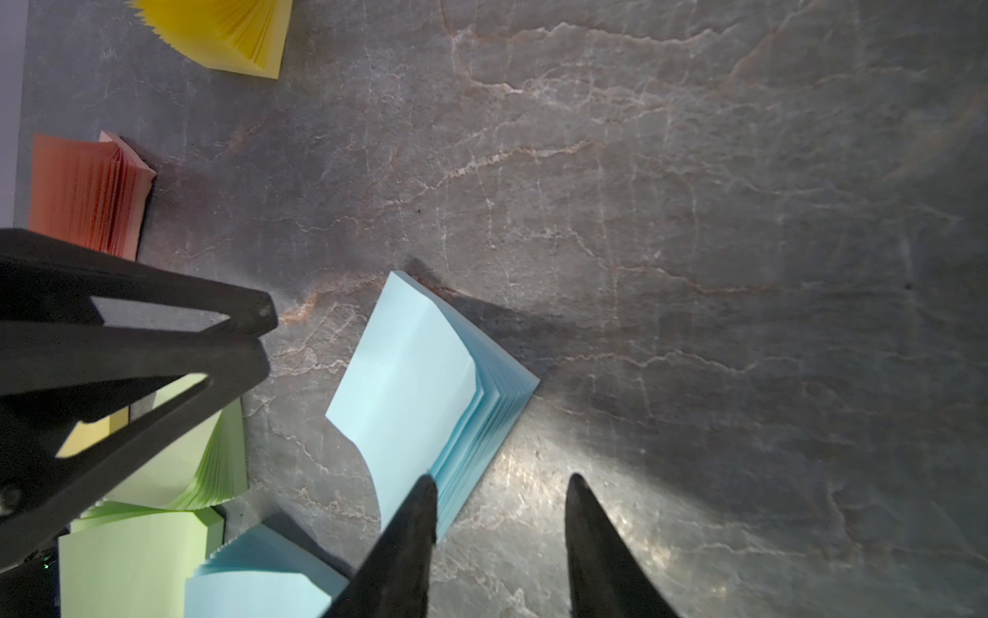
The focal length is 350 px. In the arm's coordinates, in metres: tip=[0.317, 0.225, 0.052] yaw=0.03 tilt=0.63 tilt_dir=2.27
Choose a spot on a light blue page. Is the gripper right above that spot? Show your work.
Light blue page: at (406, 389)
Where the gripper would land: (543, 444)
Offset right in the image ~ -0.060 m
Offset up in the image ~ 0.016 m
Image right, in the arm's axes = (cos(yaw), sin(yaw)) = (cos(0.03), sin(0.03)) = (1.000, 0.030)
Image up, in the arm's axes = (-sin(yaw), cos(yaw)) = (-0.030, 1.000)
Move = offset right * image right + offset up * image up = -0.060 * (1.000, 0.030) + 0.016 * (-0.030, 1.000) = (-0.060, 0.014) m
New position = tip + move = (0.317, 0.225) + (-0.060, 0.014) = (0.257, 0.239) m
Length of the move = sqrt((-0.060)**2 + 0.014**2) = 0.062 m
Lined up (within 0.02 m)? 0.062 >= 0.02, so no
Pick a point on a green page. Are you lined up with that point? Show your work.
Green page: at (128, 561)
Where the gripper would land: (543, 444)
Offset right in the image ~ -0.265 m
Offset up in the image ~ -0.102 m
Image right, in the arm's axes = (cos(yaw), sin(yaw)) = (cos(0.03), sin(0.03)) = (1.000, 0.030)
Image up, in the arm's axes = (-sin(yaw), cos(yaw)) = (-0.030, 1.000)
Move = offset right * image right + offset up * image up = -0.265 * (1.000, 0.030) + (-0.102) * (-0.030, 1.000) = (-0.262, -0.110) m
New position = tip + move = (0.317, 0.225) + (-0.262, -0.110) = (0.055, 0.115) m
Length of the move = sqrt((-0.262)**2 + (-0.110)**2) = 0.284 m
Lined up (within 0.02 m)? 0.284 >= 0.02, so no
